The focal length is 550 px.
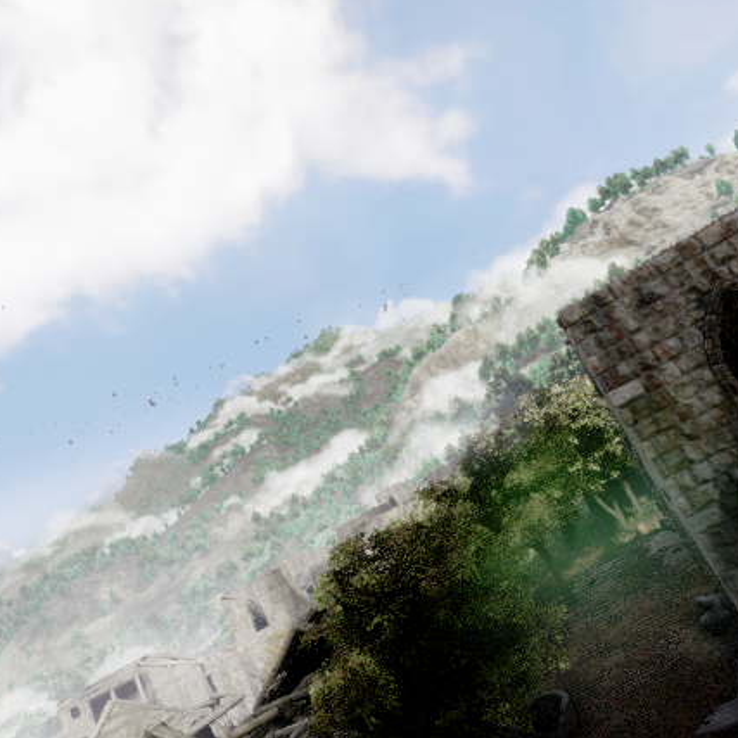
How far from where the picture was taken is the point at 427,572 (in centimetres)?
1169

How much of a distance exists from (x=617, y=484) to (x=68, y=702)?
175 ft

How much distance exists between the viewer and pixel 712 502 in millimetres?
10769

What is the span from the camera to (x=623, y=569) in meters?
22.9

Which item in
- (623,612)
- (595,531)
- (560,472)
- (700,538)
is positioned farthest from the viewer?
(595,531)

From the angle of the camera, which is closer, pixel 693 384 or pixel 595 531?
pixel 693 384

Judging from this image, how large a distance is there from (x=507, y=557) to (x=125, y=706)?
115 feet

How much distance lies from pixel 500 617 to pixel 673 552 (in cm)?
1537

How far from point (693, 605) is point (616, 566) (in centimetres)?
568

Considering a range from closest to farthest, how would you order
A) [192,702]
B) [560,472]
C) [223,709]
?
[560,472] → [223,709] → [192,702]

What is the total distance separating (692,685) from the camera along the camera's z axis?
546 inches

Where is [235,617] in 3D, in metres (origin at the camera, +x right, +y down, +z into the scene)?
(-12.10, 22.98, 51.93)

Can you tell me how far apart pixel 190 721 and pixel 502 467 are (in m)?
29.1

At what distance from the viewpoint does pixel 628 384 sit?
1149cm

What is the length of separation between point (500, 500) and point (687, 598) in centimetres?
727

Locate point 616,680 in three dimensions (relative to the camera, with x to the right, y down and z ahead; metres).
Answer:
(7.31, 9.18, 15.90)

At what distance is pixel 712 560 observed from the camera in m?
10.7

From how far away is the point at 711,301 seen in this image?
11.0 m

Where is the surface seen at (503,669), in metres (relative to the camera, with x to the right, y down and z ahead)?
(2.80, 6.20, 11.25)

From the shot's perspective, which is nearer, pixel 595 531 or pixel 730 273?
pixel 730 273

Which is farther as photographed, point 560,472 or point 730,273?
point 560,472

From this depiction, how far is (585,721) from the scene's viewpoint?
14922 mm

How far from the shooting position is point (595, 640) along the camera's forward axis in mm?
18913
